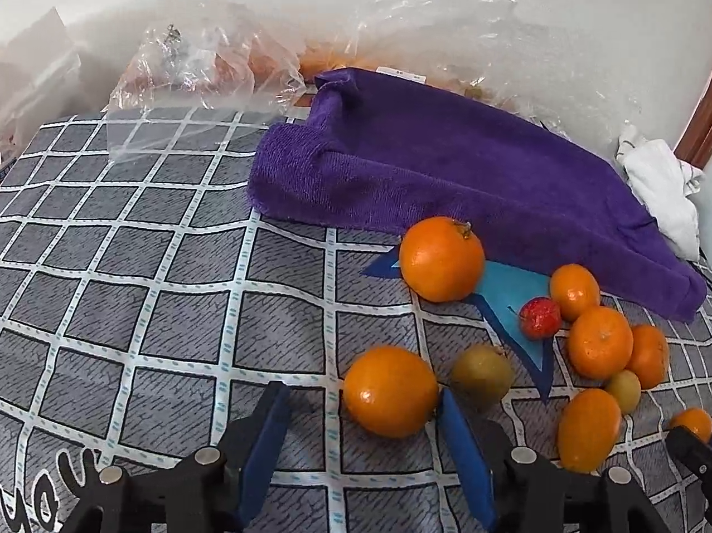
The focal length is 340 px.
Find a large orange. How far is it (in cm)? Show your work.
Pixel: (390, 391)
Endpoints: (353, 362), (427, 421)
Size in pixels = √((427 − 353)² + (421 − 362)²) = 95 px
True size ≈ 3.3 cm
Distance from the camera = focal length × true size / size in pixels = 340 × 3.3 / 95 = 11.8 cm
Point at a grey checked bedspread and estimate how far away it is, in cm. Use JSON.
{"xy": [146, 317], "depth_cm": 12.8}
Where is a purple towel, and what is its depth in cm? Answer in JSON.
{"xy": [454, 172], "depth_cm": 24.9}
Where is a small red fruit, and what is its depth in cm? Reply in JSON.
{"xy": [539, 317], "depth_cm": 15.9}
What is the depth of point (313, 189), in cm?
16.6
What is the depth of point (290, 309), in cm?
14.3
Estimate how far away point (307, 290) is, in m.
0.154
